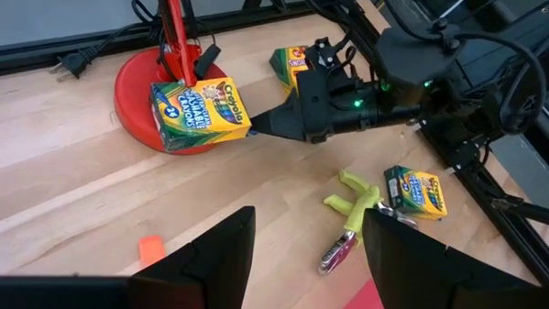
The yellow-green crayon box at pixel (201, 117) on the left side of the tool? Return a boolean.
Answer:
True
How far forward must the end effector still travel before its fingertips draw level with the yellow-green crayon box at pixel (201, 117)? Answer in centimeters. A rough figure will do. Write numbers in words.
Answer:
Twenty-four centimetres
